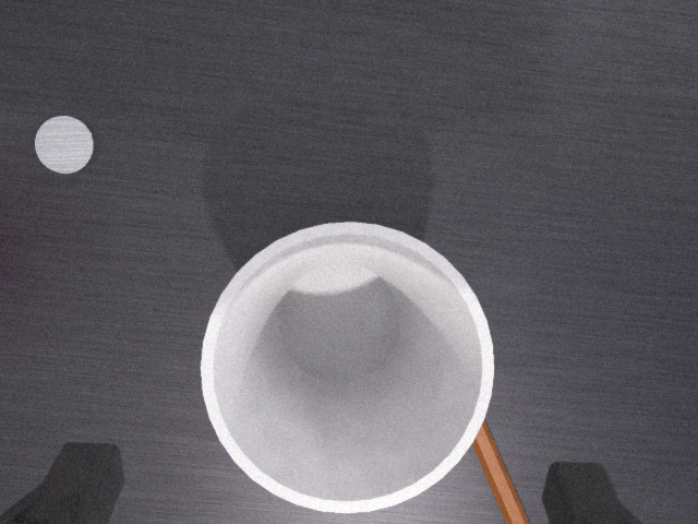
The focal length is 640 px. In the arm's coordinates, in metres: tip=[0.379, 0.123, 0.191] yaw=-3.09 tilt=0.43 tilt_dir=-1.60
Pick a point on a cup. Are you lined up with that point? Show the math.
Cup: pixel (347, 367)
Where the gripper would land: (328, 344)
Offset right in the image ≈ 0.008 m
Offset up in the image ≈ -0.009 m
Image right, in the arm's axes = (cos(yaw), sin(yaw)) = (cos(-3.09), sin(-3.09)) = (-0.999, -0.052)
Image up, in the arm's axes = (-sin(yaw), cos(yaw)) = (0.052, -0.999)
Move = offset right × image right + offset up × image up = 0.008 × (-0.999, -0.052) + (-0.009) × (0.052, -0.999) = (-0.008, 0.009) m
Goal = tip + move = (0.379, 0.123) + (-0.008, 0.009) = (0.371, 0.132) m
Length of the move = √((-0.008)² + 0.009²) = 0.012 m
Lined up (within 0.02 m)? 0.012 < 0.02, so yes
